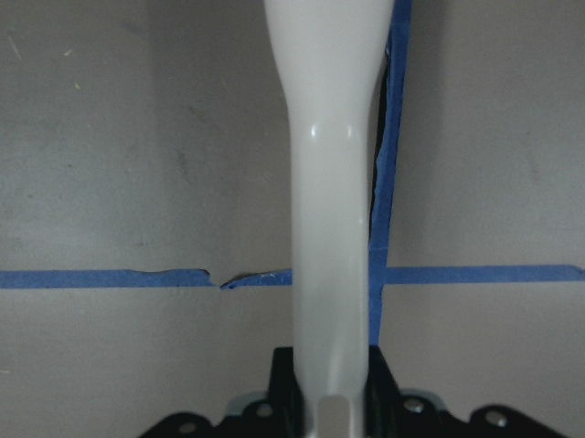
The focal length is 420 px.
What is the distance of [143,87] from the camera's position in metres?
0.177

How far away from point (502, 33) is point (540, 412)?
218 mm

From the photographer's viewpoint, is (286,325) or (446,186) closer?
(446,186)

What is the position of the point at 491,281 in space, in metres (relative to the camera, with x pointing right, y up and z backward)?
(0.102, -0.032, -0.219)

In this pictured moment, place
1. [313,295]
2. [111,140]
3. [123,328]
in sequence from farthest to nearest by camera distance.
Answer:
1. [123,328]
2. [111,140]
3. [313,295]

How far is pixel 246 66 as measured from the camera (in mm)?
176

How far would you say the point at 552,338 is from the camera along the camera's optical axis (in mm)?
234

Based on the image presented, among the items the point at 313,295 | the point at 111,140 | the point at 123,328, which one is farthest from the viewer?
the point at 123,328

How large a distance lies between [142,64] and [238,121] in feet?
0.147

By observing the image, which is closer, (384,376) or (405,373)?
(384,376)

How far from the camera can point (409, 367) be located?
23.6 centimetres

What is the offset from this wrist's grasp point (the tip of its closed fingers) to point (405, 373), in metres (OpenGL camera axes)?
(0.050, -0.028, -0.078)

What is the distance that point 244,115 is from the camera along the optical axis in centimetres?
18.3

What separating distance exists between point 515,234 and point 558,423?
13.8cm

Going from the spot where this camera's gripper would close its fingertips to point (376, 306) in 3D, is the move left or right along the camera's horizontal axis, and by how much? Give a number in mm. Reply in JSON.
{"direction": "right", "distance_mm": 31}

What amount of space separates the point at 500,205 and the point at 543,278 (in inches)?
2.00

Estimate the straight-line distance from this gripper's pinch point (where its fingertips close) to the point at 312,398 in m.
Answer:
0.029

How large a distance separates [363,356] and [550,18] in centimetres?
15.7

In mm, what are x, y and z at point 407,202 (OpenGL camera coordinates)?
(54, 9, -200)

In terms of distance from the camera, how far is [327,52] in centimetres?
12.6

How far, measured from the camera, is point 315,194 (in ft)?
0.425

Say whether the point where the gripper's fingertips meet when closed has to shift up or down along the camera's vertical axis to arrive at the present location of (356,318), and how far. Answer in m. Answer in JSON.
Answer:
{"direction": "up", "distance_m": 0.027}

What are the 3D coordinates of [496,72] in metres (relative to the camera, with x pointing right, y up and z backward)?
(0.087, 0.063, -0.181)

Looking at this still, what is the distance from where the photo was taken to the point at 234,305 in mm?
218

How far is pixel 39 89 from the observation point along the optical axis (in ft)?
0.577

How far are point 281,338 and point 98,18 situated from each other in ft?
0.559

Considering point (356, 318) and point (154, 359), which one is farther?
point (154, 359)
